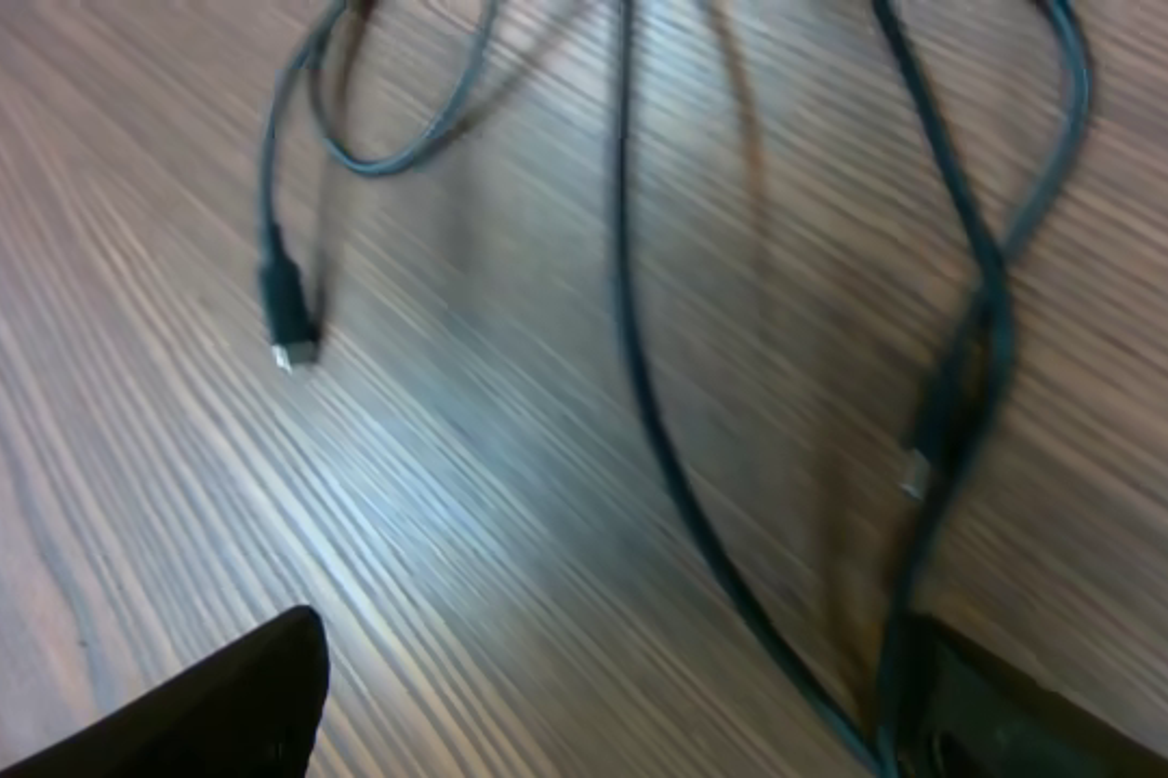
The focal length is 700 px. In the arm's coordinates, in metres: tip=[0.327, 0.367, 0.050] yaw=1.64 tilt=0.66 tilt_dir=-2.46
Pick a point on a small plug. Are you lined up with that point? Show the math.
Small plug: pixel (290, 336)
Spot straight below the gripper: (727, 577)
Offset right in the image ≈ -0.128 m
Offset up in the image ≈ 0.059 m
Image right, in the arm's axes = (cos(yaw), sin(yaw)) = (cos(1.64), sin(1.64)) = (-0.069, 0.998)
Image up, in the arm's axes = (-sin(yaw), cos(yaw)) = (-0.998, -0.069)
Move = offset right × image right + offset up × image up = -0.128 × (-0.069, 0.998) + 0.059 × (-0.998, -0.069) = (-0.050, -0.132) m
New position = tip + move = (0.327, 0.367) + (-0.050, -0.132) = (0.277, 0.235) m
Length of the move = √((-0.050)² + (-0.132)²) = 0.141 m
Lined up (within 0.02 m)? 0.141 ≥ 0.02, so no
